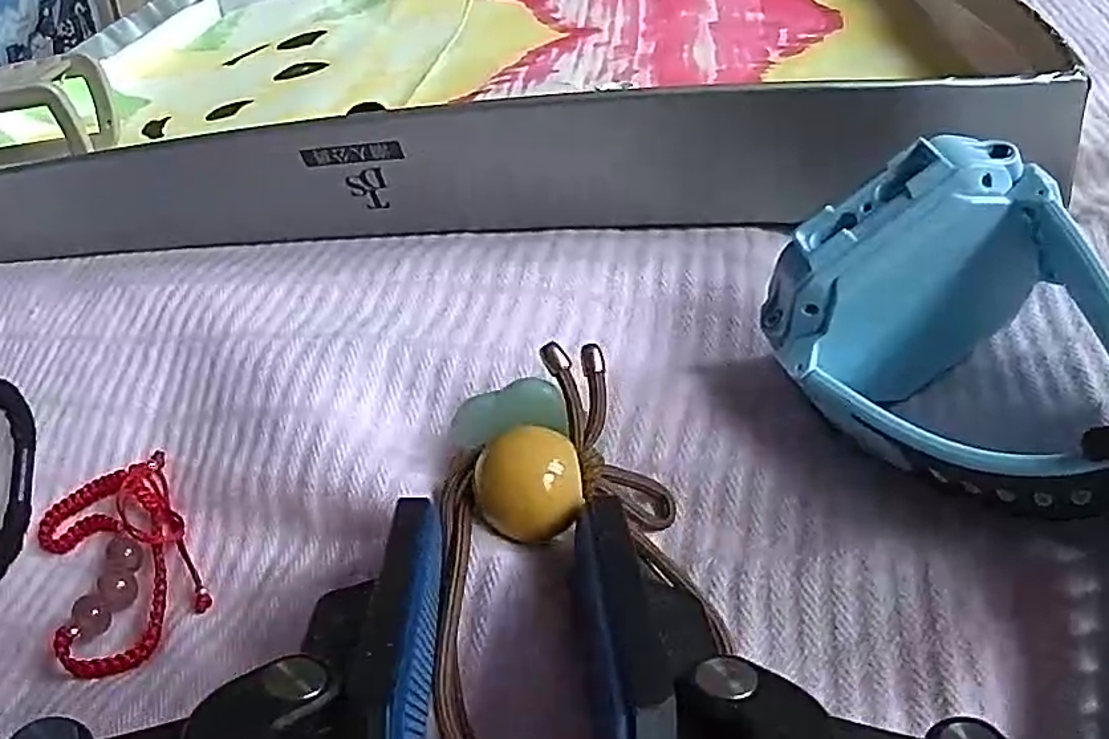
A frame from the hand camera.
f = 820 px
### If you removed whichever of the yellow bead near (527, 471) or the blue watch near (929, 285) is further right in the image, which would remain?
the yellow bead

### If the arm must stay on the far side of the blue watch near (929, 285) from the yellow bead near (527, 471), which side of the blue watch near (929, 285) should it be on, left or right?
right

### If you scatter-plot the objects' pixel coordinates on matplotlib's default y-up axes without inverting them, which of the yellow bead near (527, 471) or the blue watch near (929, 285) is plotted higher?
the yellow bead

### If the photo is revealed on screen with an upward wipe, which of the yellow bead near (527, 471) or the blue watch near (929, 285) shows up first?
the yellow bead

